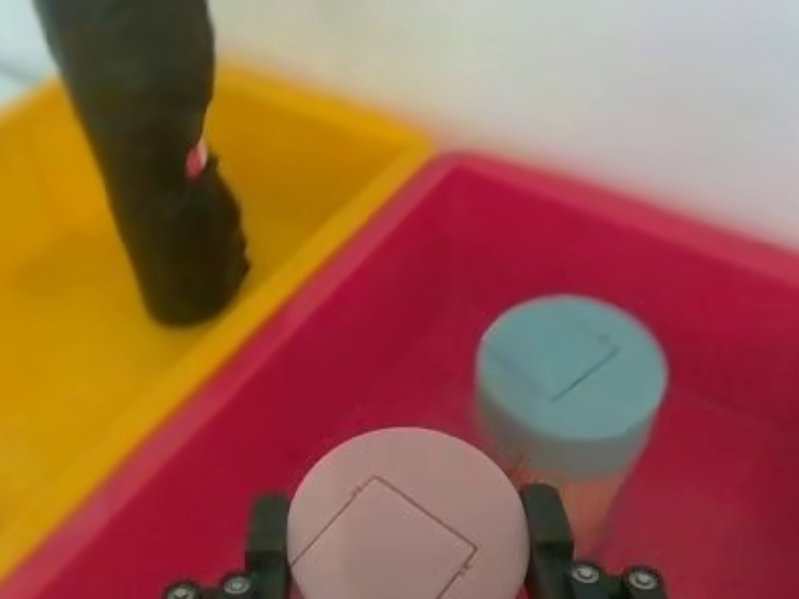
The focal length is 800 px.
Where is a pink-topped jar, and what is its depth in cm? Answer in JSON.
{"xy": [401, 553], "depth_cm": 16.0}
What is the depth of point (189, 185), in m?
0.319
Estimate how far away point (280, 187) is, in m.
0.403
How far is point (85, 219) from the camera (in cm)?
41.7
